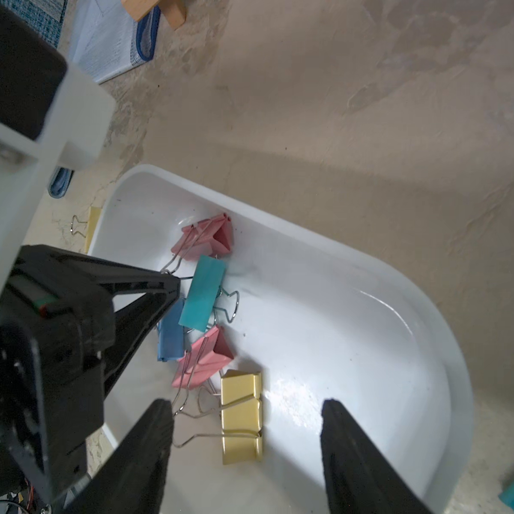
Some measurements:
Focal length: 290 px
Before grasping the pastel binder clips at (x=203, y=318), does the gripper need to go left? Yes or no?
yes
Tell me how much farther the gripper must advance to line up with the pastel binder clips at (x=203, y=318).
around 11.0cm
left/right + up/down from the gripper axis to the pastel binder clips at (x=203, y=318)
left by 3.3cm / down by 4.8cm
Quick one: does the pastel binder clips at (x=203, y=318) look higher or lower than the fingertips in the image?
higher
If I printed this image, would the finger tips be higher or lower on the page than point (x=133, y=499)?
higher
